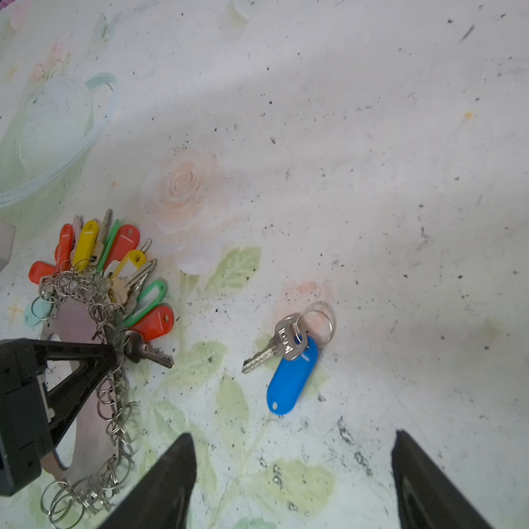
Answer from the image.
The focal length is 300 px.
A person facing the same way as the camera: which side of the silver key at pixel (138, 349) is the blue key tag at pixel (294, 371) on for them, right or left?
Right.
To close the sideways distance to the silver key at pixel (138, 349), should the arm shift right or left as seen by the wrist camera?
Left.
